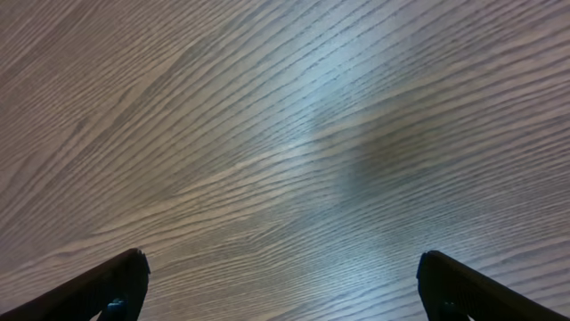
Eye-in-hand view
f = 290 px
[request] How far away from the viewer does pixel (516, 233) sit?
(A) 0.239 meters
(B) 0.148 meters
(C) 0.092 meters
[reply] A
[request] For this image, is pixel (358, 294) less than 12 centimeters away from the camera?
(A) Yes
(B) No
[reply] B
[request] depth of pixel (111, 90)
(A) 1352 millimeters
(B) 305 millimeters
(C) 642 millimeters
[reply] B
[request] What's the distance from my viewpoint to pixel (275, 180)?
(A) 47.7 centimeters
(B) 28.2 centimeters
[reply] B
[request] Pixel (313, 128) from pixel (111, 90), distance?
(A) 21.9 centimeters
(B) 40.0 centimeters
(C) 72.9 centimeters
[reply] A
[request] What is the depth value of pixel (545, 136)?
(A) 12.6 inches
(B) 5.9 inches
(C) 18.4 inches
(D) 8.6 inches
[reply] D
